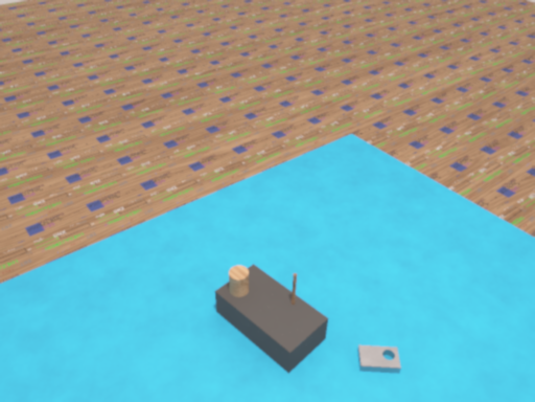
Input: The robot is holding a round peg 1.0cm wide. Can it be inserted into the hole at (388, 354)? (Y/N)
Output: Y
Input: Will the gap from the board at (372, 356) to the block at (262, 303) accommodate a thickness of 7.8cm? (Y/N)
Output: N
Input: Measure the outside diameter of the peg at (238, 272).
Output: about 3.2cm
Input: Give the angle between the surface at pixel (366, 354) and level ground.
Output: about 0 degrees
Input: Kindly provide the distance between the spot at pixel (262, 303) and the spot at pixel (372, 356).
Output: about 19.1cm
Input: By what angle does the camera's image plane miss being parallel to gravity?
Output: about 38 degrees
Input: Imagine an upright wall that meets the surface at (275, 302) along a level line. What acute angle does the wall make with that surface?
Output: about 90 degrees
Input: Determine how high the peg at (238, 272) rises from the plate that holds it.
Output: about 4.1cm
